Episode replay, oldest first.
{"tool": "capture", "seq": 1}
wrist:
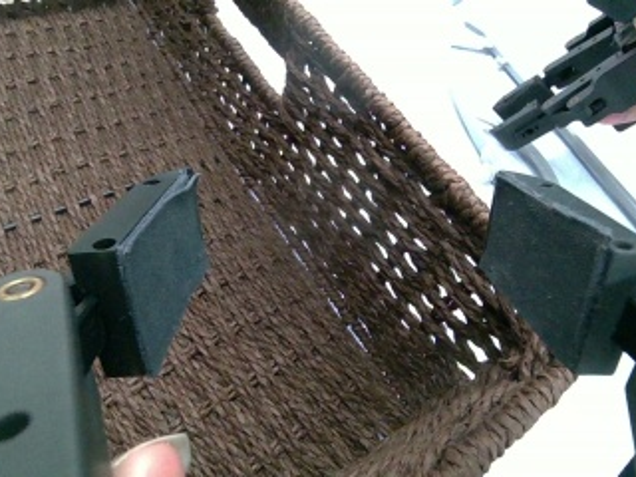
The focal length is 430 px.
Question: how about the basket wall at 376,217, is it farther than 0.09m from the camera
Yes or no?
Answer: yes

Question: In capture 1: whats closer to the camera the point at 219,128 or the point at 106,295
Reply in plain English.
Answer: The point at 106,295, it seems.

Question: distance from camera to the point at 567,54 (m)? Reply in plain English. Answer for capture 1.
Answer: Estimated at 0.313m.

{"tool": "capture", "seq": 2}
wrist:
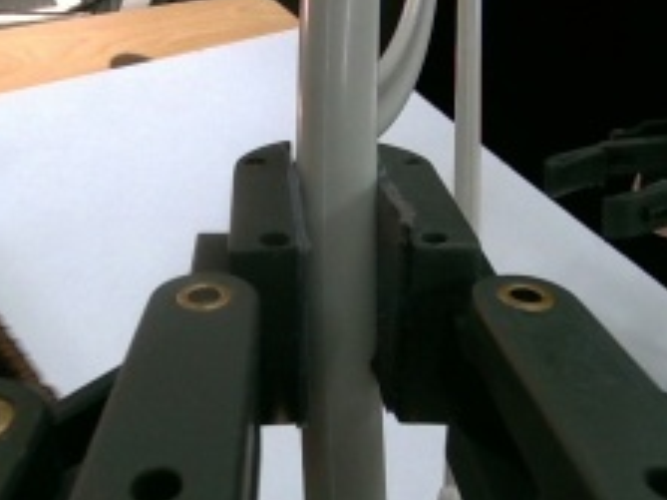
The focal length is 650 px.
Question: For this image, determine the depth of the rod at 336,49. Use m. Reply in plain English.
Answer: Around 0.100m.

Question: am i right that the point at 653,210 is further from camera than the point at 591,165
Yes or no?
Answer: no

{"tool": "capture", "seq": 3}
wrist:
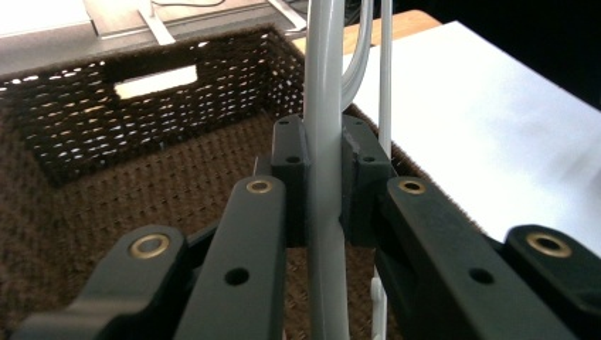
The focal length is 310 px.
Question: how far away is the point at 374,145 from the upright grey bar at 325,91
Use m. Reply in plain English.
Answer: Just about 0.023m.

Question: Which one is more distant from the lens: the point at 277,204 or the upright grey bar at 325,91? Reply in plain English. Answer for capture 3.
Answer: the upright grey bar at 325,91

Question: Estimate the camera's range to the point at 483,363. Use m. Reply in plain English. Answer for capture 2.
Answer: Its depth is about 0.077m.

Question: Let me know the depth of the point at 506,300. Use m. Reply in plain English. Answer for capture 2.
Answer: Estimated at 0.080m.

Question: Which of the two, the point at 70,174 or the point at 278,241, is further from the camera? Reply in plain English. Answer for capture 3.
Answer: I'd go with the point at 70,174.

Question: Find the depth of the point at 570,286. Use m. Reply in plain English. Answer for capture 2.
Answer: Roughly 0.578m from the viewpoint.

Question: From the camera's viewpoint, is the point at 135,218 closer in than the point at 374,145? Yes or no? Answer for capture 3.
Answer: no

